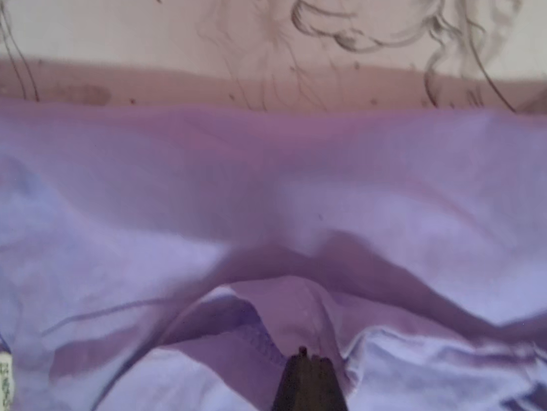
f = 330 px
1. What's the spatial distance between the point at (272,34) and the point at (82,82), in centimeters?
7.0
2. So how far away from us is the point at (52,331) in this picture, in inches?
5.9
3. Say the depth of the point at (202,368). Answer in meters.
0.128
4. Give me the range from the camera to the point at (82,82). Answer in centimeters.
12.6
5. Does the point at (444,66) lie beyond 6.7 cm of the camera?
yes
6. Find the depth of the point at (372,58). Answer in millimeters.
110
